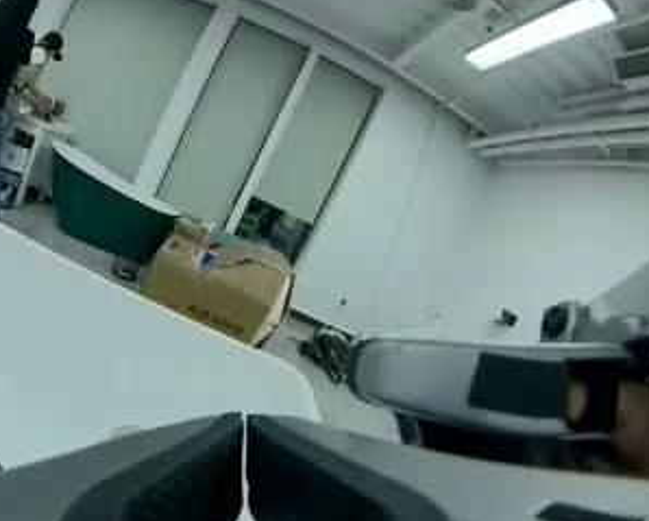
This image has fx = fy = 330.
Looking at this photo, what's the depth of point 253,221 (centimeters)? Looks like 332.3 centimeters.
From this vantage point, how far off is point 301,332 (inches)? 126.9 inches or so.
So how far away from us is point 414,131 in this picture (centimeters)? Roughly 355.3 centimeters.
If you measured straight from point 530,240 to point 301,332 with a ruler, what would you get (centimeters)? Around 234.5 centimeters, point to point.
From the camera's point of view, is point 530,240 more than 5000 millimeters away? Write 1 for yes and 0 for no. 0
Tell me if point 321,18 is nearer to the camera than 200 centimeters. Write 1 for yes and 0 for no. 0
